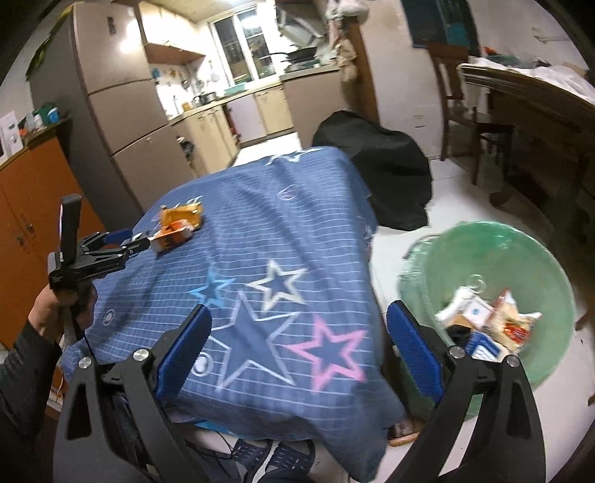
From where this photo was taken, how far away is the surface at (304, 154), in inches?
about 20.8 in
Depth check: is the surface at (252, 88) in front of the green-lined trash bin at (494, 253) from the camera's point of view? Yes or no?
no
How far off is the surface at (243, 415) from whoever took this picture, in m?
about 0.160 m
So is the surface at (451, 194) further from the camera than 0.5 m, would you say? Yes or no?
yes
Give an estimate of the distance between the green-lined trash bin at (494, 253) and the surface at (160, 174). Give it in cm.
about 143.0 cm
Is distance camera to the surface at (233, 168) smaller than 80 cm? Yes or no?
yes
